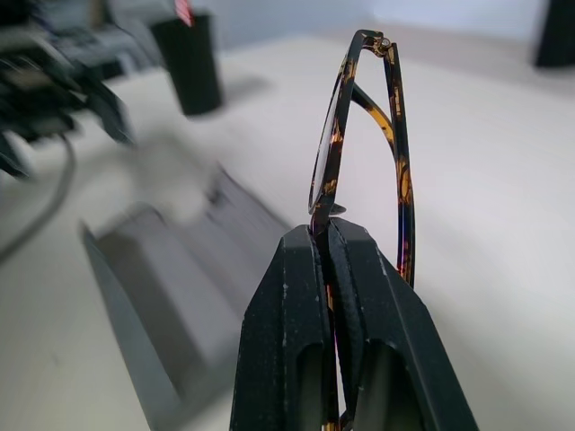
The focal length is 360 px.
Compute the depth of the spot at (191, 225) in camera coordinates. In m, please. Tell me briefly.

From the viewpoint of this photo, the spot at (191, 225) is 0.276 m away.

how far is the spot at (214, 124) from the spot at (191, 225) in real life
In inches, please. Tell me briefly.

Measured point to point, the spot at (191, 225) and the spot at (214, 124) are 7.6 in apart.

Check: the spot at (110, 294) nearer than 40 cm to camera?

Yes

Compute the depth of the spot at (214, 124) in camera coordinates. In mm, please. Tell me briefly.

The distance between the lens and the spot at (214, 124) is 429 mm.

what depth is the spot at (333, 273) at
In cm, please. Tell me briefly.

The spot at (333, 273) sits 7.8 cm from the camera.

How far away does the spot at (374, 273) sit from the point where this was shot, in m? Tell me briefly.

Along the camera's viewing axis, the spot at (374, 273) is 0.069 m out.

